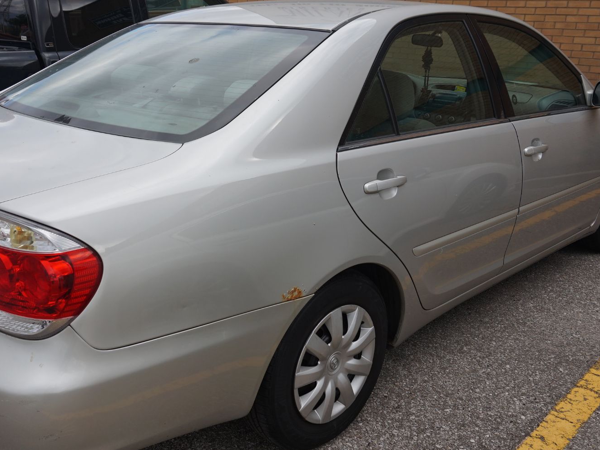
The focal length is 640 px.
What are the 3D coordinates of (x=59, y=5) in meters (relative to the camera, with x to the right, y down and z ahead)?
(-1.69, -1.54, 4.40)

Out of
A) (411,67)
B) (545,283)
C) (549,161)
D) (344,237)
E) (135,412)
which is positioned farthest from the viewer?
(545,283)

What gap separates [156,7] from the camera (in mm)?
5274

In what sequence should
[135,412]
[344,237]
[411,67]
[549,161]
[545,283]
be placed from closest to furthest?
[135,412], [344,237], [411,67], [549,161], [545,283]

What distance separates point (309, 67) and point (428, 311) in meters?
1.21

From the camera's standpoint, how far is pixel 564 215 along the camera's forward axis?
12.1ft

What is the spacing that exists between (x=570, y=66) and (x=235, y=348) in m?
2.81

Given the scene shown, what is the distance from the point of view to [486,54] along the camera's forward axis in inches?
121

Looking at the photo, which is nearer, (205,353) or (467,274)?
(205,353)

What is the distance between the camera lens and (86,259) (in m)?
1.58

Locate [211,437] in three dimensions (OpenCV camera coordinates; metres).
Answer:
(-0.34, 0.82, 2.44)

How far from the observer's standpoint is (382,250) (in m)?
2.35

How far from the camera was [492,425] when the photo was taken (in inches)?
104

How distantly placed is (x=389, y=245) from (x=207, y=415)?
90 centimetres

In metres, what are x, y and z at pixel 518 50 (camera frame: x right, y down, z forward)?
(1.13, -0.90, 3.42)

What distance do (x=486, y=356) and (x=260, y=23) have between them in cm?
189

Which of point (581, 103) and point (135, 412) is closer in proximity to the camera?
point (135, 412)

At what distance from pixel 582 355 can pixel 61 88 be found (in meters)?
2.71

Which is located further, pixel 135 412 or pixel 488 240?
pixel 488 240

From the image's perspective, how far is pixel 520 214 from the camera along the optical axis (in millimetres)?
3197

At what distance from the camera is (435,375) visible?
9.76ft

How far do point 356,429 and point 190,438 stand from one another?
655 mm

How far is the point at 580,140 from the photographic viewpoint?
3.62 m
